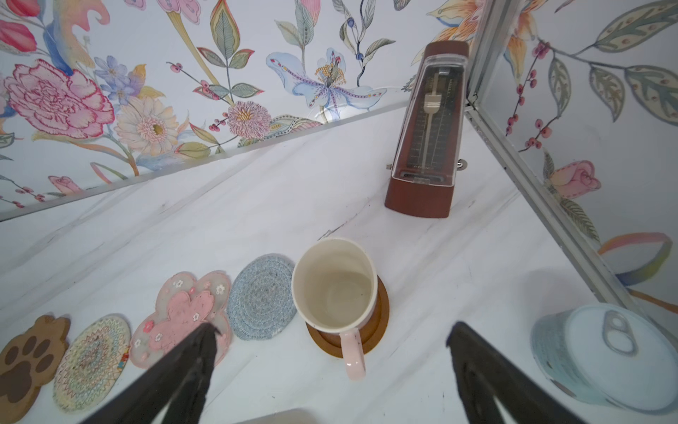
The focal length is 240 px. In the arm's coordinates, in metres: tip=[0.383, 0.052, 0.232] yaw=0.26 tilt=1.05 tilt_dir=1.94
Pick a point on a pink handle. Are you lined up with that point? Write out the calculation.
Pink handle: at (352, 355)
Spot straight below the gripper: (354, 350)
Gap right in the image ≈ -0.002 m
Gap up in the image ≈ -0.004 m
Image right, in the arm's axes = (cos(yaw), sin(yaw)) = (cos(0.26), sin(0.26)) = (0.966, 0.257)
Image up, in the arm's axes = (-sin(yaw), cos(yaw)) = (-0.257, 0.966)
Move = gap right × image right + gap up × image up = -0.002 × (0.966, 0.257) + (-0.004) × (-0.257, 0.966) = (-0.001, -0.004) m
New position = tip + move = (0.383, 0.052) + (-0.001, -0.004) = (0.382, 0.048) m
Distance to move = √((-0.001)² + (-0.004)²) = 0.004 m
Lined up (within 0.02 m)? 0.004 < 0.02, so yes
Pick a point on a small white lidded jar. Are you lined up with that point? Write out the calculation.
Small white lidded jar: at (594, 352)
Spot straight below the gripper: (354, 350)
Gap right in the image ≈ 0.200 m
Gap up in the image ≈ -0.004 m
Image right, in the arm's axes = (cos(yaw), sin(yaw)) = (cos(0.26), sin(0.26)) = (0.966, 0.257)
Image up, in the arm's axes = (-sin(yaw), cos(yaw)) = (-0.257, 0.966)
Move = gap right × image right + gap up × image up = 0.200 × (0.966, 0.257) + (-0.004) × (-0.257, 0.966) = (0.194, 0.048) m
New position = tip + move = (0.383, 0.052) + (0.194, 0.048) = (0.577, 0.100) m
Distance to move = √(0.194² + 0.048²) = 0.200 m
Lined up (within 0.02 m)? 0.200 ≥ 0.02, so no
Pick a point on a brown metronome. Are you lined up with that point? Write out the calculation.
Brown metronome: at (427, 140)
Spot straight below the gripper: (354, 350)
Gap right in the image ≈ 0.097 m
Gap up in the image ≈ 0.191 m
Image right, in the arm's axes = (cos(yaw), sin(yaw)) = (cos(0.26), sin(0.26)) = (0.966, 0.257)
Image up, in the arm's axes = (-sin(yaw), cos(yaw)) = (-0.257, 0.966)
Move = gap right × image right + gap up × image up = 0.097 × (0.966, 0.257) + 0.191 × (-0.257, 0.966) = (0.045, 0.209) m
New position = tip + move = (0.383, 0.052) + (0.045, 0.209) = (0.428, 0.261) m
Distance to move = √(0.045² + 0.209²) = 0.214 m
Lined up (within 0.02 m)? 0.214 ≥ 0.02, so no
